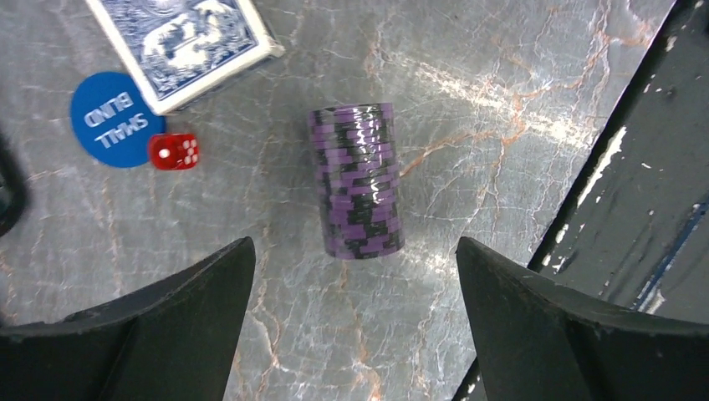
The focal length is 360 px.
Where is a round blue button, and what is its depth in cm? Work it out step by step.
Position in the image: (116, 123)
Edge pixels: (82, 82), (146, 160)
Apparent size = √((146 - 82)² + (160 - 82)²) = 101 px
True size ≈ 4.9 cm
Distance from the camera = focal length × true size / apparent size = 360 × 4.9 / 101 = 17.5 cm
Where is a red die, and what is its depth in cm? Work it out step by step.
Position in the image: (173, 149)
Edge pixels: (173, 134), (173, 170)
Apparent size = 170 - 134 = 36 px
True size ≈ 1.7 cm
Distance from the camera = focal length × true size / apparent size = 360 × 1.7 / 36 = 17.0 cm
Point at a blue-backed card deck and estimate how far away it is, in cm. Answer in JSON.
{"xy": [188, 42], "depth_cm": 16.0}
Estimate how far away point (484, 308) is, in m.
0.117
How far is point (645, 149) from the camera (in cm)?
18.3
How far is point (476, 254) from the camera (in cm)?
12.5
